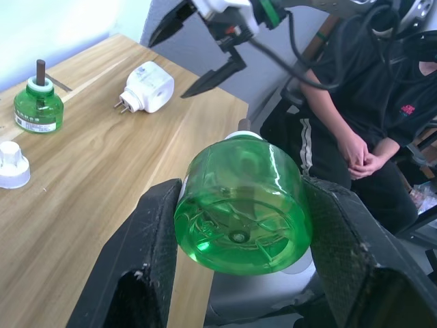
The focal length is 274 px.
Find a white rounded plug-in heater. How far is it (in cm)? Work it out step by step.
Position in the image: (149, 86)
Endpoints: (130, 111), (163, 69)
Apparent size = sqrt((163 - 130)^2 + (111 - 69)^2) = 53 px
Physical size: about 8.1 cm
Depth = focal length * physical size / apparent size = 274 * 8.1 / 53 = 41.9 cm
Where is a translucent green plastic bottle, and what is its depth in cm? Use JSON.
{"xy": [240, 209], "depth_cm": 8.1}
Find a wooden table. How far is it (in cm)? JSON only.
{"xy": [89, 177], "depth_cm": 29.0}
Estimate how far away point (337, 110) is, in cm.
94.7
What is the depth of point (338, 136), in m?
0.91
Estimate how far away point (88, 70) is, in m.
0.41
